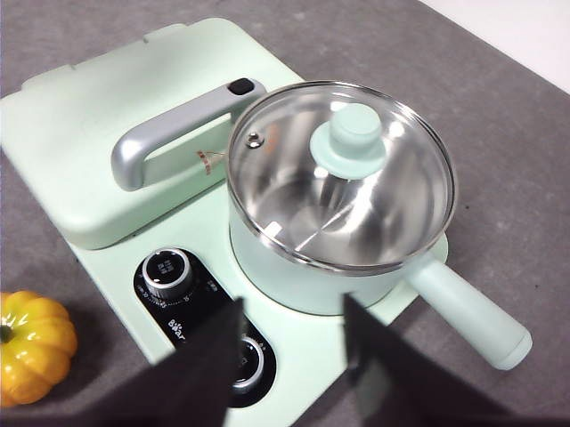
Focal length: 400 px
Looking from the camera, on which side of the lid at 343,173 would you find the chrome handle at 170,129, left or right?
left
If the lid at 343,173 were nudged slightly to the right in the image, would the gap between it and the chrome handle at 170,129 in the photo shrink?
no
